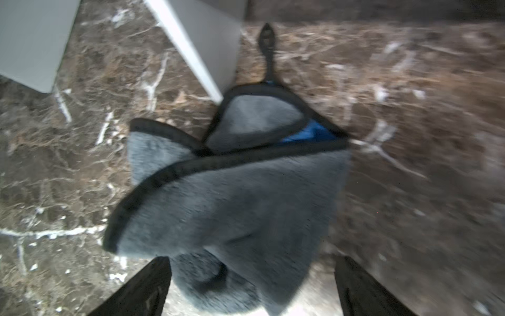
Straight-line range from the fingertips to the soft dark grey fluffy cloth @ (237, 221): 4.3 cm.
